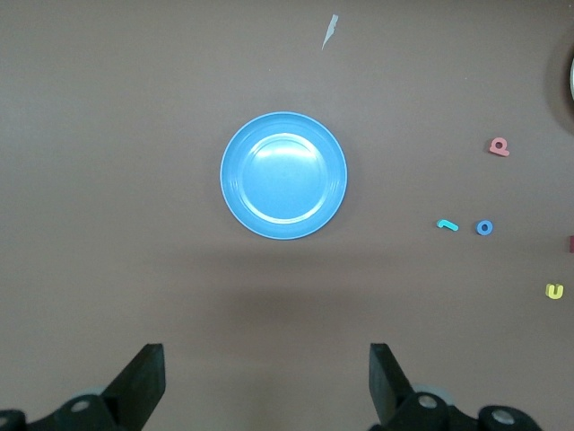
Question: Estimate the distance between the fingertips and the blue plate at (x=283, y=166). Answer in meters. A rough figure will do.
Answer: 0.42 meters

